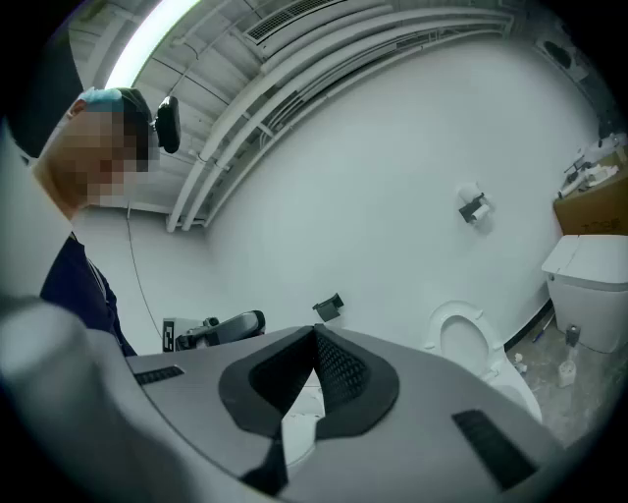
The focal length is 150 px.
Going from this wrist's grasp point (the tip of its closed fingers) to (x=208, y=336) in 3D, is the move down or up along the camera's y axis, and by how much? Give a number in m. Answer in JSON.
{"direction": "down", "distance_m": 0.052}

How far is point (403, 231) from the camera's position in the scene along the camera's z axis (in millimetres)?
806

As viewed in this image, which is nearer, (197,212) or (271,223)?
(271,223)

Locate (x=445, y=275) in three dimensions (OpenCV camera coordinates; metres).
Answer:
(0.768, 0.134, 0.698)

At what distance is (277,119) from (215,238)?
4.851 feet

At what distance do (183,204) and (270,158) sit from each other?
38.37 inches

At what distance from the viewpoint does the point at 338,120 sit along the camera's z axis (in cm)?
96.1

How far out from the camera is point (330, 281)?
1009mm

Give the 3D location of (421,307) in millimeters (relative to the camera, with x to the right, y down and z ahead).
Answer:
(646, 336, 756)

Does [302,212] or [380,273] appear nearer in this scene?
[380,273]

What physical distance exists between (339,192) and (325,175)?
18.0cm

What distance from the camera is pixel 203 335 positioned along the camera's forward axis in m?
0.149

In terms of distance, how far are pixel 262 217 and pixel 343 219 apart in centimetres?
74.3

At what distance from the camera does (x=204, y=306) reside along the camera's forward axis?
1301mm

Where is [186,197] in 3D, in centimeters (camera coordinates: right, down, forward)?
(-121.7, -52.1, 109.8)

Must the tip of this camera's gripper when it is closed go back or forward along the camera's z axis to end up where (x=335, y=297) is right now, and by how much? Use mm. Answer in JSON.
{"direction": "forward", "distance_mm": 824}

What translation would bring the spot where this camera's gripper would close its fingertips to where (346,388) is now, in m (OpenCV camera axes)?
(0.024, 0.021, -0.044)

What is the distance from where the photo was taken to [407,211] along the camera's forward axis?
0.792 meters

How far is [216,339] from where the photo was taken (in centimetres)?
15.0

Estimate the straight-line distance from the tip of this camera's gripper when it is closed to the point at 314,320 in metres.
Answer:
1.063

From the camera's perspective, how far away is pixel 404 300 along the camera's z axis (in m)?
0.802

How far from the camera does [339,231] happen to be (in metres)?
0.979

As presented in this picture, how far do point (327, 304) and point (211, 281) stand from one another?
1.403 m

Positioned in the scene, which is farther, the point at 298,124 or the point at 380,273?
the point at 298,124

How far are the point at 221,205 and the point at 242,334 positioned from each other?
74.46 inches

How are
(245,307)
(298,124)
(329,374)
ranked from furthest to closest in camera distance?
(245,307), (298,124), (329,374)

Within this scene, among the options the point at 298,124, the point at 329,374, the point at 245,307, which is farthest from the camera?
the point at 245,307
